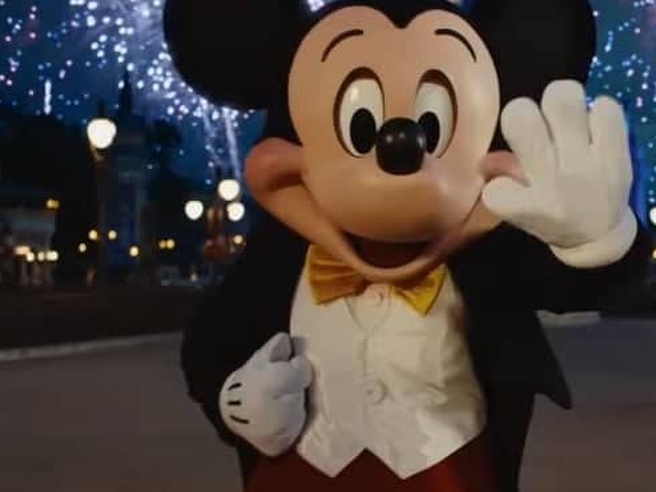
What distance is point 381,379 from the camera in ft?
11.4

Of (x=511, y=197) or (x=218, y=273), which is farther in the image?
(x=218, y=273)

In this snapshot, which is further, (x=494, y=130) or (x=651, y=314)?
(x=651, y=314)

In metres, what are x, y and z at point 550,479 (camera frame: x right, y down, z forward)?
(1.41, 1.48, 8.58)

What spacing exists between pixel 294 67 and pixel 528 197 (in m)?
0.82

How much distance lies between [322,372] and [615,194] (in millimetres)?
891

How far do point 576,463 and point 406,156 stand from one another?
640 centimetres

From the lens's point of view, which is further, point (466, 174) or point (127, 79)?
point (127, 79)

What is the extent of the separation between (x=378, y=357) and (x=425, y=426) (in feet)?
0.70

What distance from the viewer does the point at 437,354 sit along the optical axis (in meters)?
3.49

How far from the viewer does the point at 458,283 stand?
359 cm

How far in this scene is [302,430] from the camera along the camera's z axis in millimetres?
3491

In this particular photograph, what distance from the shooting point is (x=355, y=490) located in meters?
3.41

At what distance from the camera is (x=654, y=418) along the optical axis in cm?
1200

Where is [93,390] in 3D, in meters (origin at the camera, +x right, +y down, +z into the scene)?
(-2.50, 1.55, 14.76)

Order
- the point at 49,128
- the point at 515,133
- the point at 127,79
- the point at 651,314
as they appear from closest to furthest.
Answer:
the point at 515,133 < the point at 651,314 < the point at 127,79 < the point at 49,128

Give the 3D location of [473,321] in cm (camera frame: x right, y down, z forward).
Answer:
(38, 20, 355)

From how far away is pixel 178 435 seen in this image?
35.6 ft

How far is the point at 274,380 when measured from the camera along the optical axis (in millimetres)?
3399

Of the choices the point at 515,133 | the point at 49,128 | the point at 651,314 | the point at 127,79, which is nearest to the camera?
the point at 515,133

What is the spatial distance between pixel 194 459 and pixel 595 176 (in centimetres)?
678

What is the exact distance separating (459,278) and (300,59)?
2.37 feet

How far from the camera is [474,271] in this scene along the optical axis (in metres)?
3.57
